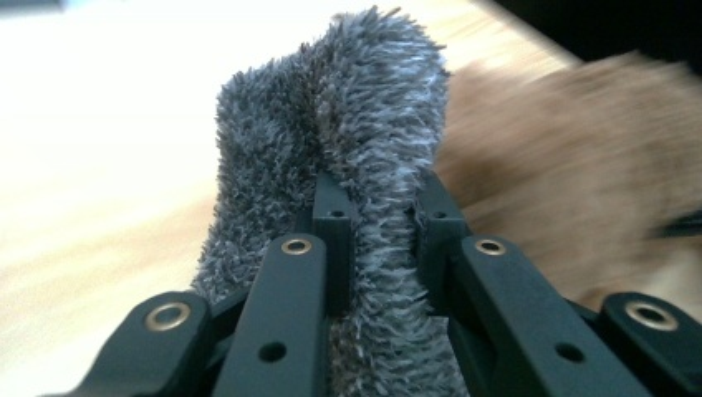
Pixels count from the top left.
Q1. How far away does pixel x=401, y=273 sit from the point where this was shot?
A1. Approx. 86 mm.

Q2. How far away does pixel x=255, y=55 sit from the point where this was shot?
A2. Approx. 345 mm.

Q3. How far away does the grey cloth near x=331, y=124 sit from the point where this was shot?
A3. Approx. 99 mm.

